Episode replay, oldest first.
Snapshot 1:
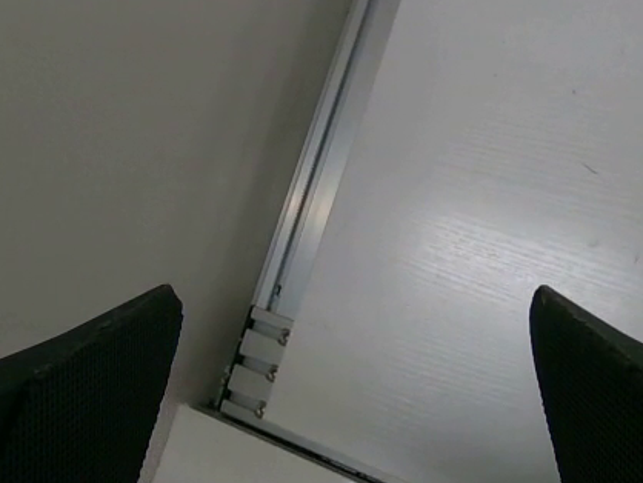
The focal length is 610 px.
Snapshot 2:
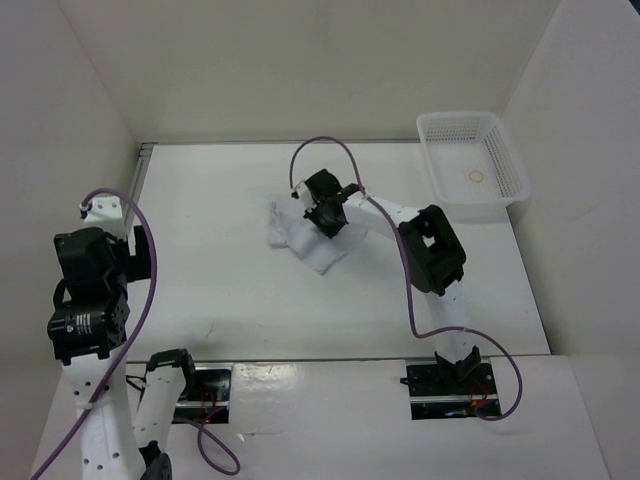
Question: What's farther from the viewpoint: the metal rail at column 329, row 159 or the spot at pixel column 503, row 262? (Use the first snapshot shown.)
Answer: metal rail at column 329, row 159

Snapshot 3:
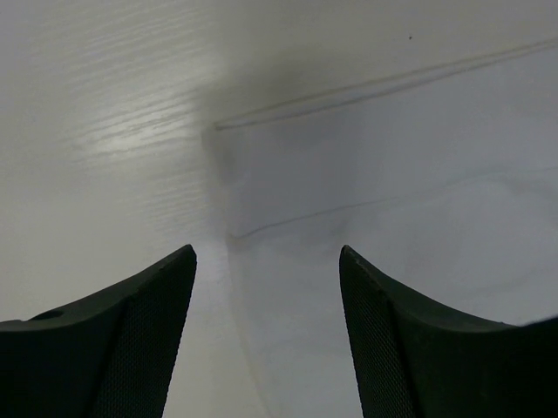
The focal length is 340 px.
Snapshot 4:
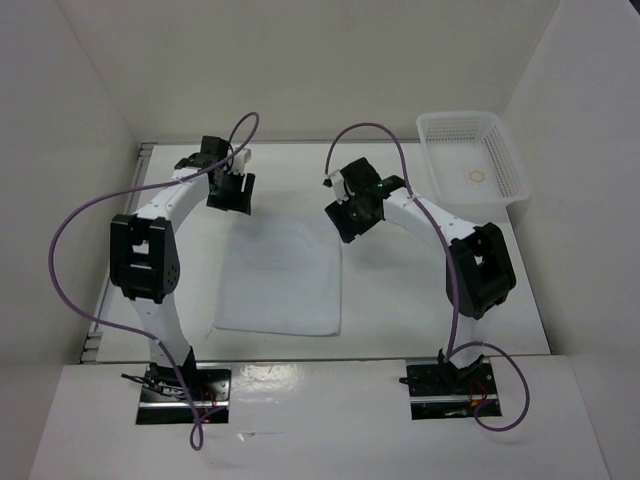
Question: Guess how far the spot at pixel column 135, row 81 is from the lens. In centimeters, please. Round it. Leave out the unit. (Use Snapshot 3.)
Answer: 19

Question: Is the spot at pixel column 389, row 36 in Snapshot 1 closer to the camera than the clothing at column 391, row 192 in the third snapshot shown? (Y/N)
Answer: N

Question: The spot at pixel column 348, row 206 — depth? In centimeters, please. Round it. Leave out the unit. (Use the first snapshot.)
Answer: 46

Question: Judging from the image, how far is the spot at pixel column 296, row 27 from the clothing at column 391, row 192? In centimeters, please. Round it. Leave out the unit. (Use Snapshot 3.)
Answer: 12

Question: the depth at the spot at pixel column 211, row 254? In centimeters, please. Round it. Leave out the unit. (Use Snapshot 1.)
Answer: 45

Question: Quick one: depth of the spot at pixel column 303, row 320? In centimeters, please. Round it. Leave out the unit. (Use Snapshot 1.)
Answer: 46

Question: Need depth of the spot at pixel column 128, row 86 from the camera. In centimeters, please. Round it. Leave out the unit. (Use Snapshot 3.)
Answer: 19

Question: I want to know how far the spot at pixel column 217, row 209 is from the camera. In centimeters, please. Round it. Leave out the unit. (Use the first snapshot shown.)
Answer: 44

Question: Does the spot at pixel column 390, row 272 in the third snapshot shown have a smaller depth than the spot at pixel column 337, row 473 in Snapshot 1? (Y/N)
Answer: Y

